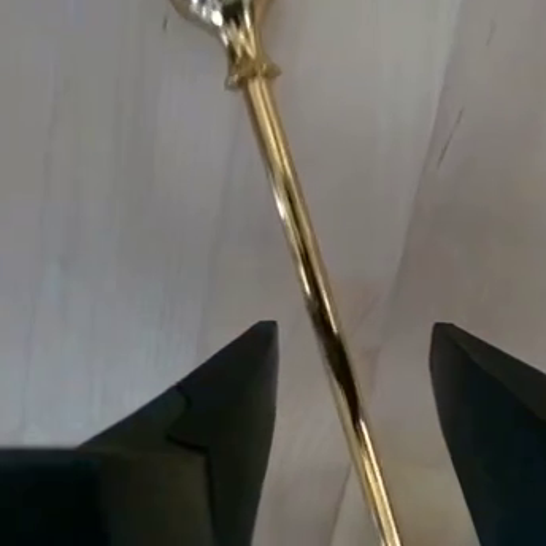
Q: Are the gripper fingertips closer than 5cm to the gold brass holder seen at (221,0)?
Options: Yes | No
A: No
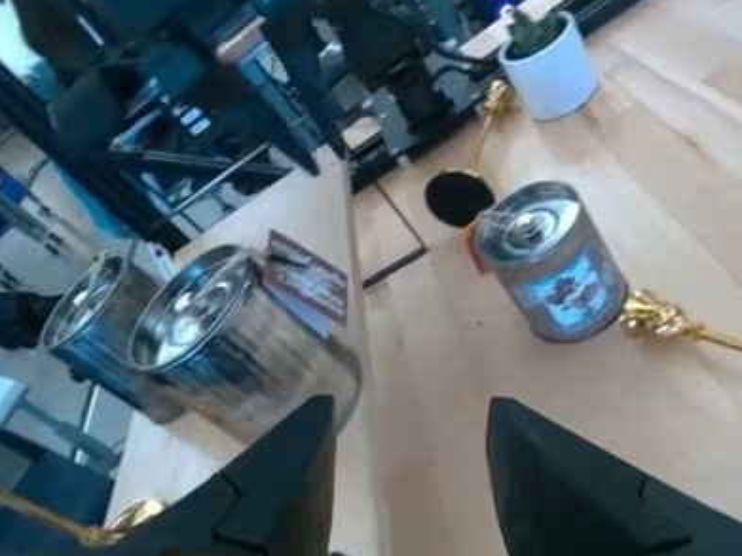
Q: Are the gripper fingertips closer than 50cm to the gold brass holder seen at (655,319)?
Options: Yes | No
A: Yes
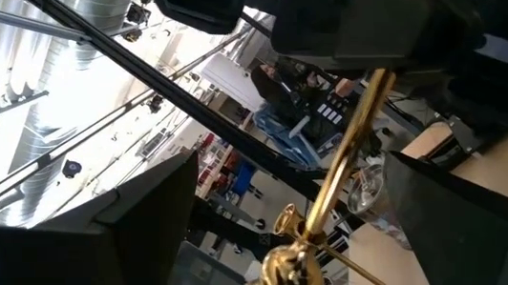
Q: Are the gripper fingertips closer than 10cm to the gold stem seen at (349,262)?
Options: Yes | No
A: No
